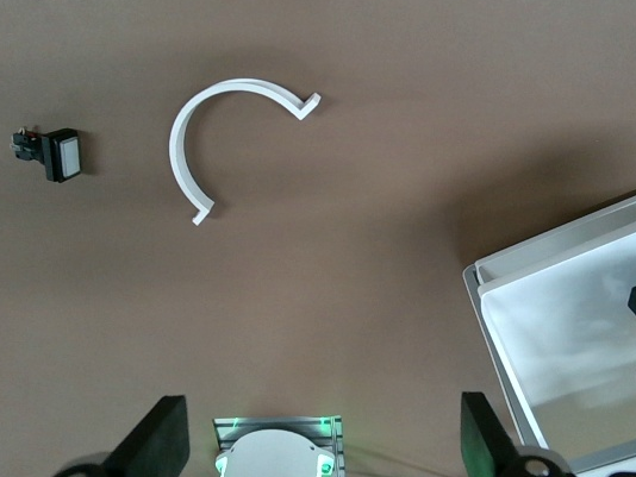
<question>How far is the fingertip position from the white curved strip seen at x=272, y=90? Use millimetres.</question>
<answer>352 mm</answer>
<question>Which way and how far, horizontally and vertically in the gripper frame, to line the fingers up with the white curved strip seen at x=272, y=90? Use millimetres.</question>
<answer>left 72 mm, then up 170 mm</answer>
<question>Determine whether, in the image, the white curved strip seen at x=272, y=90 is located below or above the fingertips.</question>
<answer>above</answer>
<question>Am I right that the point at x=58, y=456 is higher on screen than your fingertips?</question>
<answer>no</answer>
